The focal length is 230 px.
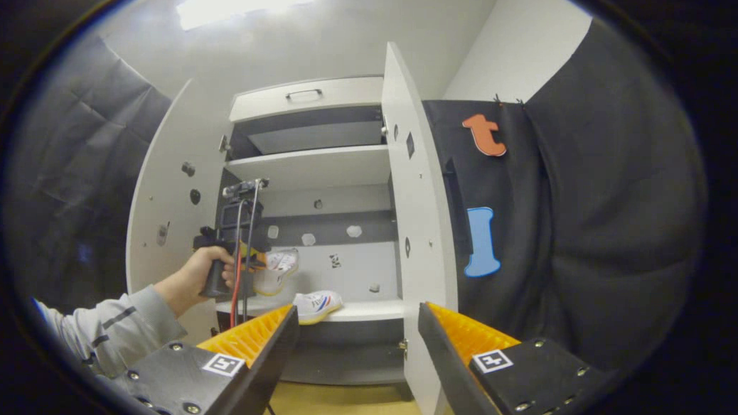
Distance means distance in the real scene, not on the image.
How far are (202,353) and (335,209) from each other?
756mm

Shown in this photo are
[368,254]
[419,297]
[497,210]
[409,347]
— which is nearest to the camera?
[419,297]

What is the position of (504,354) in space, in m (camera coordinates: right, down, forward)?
(0.061, 0.072, 0.065)

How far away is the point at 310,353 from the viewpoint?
1.721 feet

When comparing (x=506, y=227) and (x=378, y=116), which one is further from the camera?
(x=506, y=227)

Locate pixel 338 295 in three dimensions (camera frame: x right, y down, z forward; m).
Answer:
(-0.078, 0.257, 0.543)

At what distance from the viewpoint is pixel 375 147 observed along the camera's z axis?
1.911 ft

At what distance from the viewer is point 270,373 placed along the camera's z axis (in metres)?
0.075

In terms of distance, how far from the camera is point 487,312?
0.776 m

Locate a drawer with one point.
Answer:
(306, 97)

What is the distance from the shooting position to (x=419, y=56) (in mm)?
1722

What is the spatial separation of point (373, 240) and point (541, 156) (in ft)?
3.219

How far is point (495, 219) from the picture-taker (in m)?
0.868

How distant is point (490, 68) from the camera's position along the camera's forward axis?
127.9 cm

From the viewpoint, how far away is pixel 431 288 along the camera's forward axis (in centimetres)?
25.4

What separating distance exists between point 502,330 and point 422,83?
2568 millimetres

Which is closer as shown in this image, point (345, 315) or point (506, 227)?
point (345, 315)

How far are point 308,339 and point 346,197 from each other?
22.89 inches
